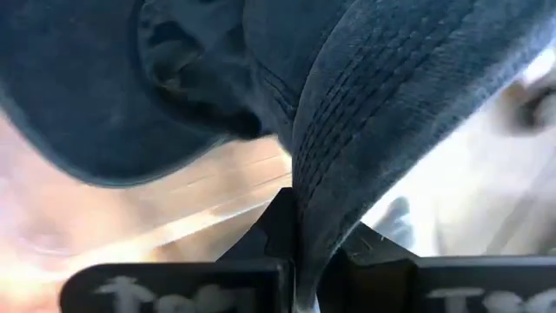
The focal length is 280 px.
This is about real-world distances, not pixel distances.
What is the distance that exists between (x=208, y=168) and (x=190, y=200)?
1.55 inches

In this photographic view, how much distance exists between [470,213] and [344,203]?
286.0 centimetres

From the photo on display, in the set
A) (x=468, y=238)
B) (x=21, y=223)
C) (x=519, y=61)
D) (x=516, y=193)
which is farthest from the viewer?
(x=516, y=193)

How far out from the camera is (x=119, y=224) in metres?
0.272

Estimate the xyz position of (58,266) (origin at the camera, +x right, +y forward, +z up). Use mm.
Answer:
(-195, 249, -97)

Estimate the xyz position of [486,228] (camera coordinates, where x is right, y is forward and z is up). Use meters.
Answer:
(1.917, 2.573, -0.648)

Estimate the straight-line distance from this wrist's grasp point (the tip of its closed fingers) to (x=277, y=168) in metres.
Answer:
0.255

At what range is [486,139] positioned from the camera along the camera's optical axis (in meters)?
2.404

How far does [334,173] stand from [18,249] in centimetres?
29.0

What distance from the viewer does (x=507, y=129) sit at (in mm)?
2605

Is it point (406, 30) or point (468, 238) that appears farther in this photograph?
point (468, 238)

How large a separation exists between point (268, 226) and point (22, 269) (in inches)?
10.94

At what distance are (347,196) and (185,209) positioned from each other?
0.269 meters

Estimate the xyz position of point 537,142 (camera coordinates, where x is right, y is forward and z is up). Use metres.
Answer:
(2.775, 3.000, 0.165)

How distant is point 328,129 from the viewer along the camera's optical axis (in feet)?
0.258

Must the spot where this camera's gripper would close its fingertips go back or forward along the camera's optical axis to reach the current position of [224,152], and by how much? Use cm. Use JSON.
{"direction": "forward", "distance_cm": 21.5}

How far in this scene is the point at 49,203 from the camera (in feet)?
0.792

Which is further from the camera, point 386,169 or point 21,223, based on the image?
point 21,223

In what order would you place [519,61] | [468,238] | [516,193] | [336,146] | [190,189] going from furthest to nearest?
1. [516,193]
2. [468,238]
3. [190,189]
4. [336,146]
5. [519,61]

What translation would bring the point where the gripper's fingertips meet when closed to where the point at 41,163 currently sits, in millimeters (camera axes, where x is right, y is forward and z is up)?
(-210, 127, 13)

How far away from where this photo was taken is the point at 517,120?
2.700 meters

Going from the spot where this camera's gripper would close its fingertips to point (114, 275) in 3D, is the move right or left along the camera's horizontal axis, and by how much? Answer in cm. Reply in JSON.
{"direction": "left", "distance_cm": 3.1}

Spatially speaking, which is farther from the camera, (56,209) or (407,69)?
(56,209)

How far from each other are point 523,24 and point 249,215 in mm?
322

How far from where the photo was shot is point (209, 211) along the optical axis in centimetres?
32.1

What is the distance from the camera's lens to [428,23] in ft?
0.212

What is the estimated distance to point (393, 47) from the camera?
0.227 ft
